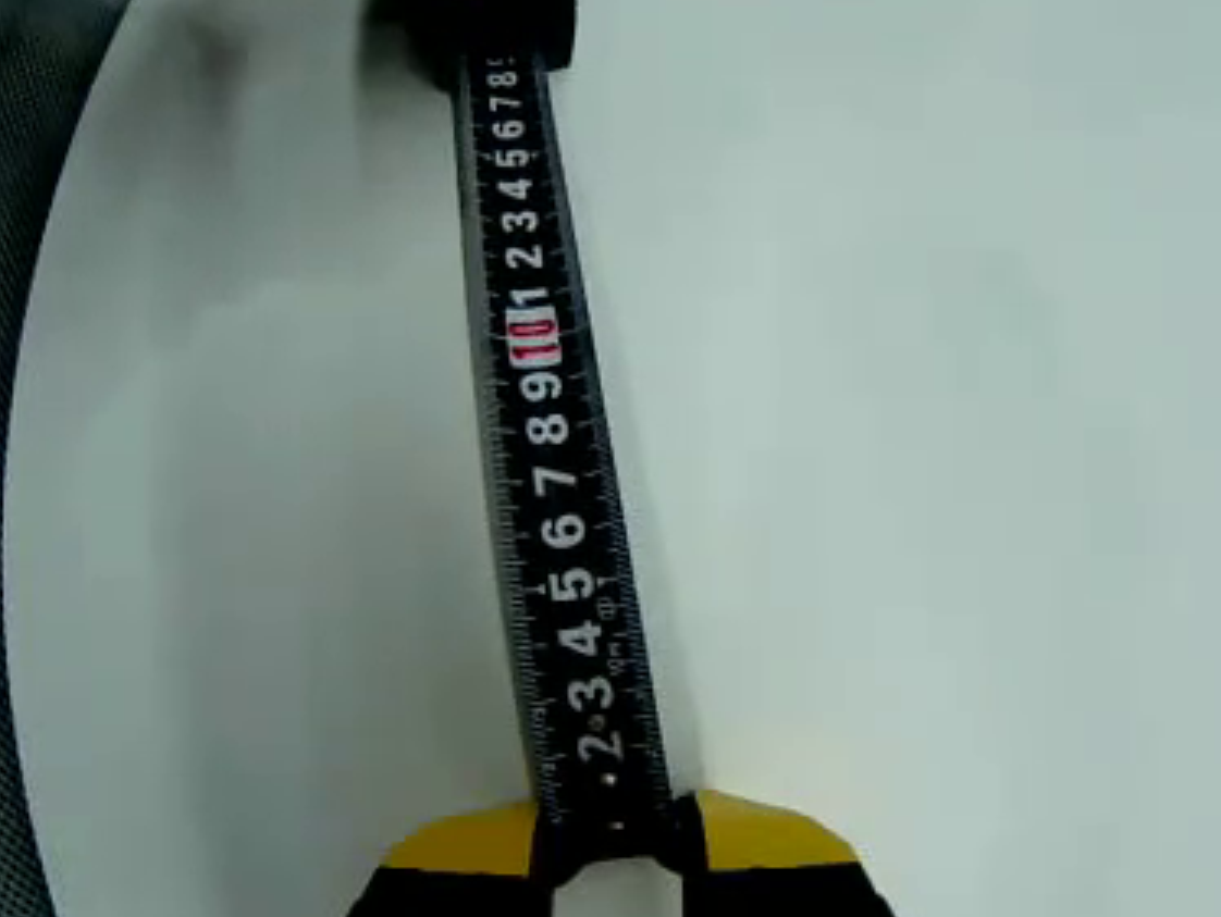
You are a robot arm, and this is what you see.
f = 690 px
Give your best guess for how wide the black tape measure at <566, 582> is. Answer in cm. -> Approximately 2.3 cm.
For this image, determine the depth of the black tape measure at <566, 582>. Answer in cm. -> Approximately 12.0 cm.
